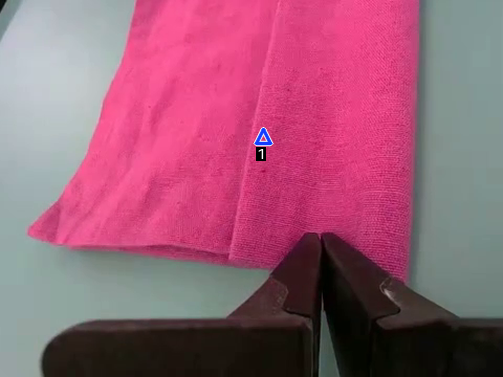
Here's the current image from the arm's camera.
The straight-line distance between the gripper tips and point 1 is 0.051 meters.
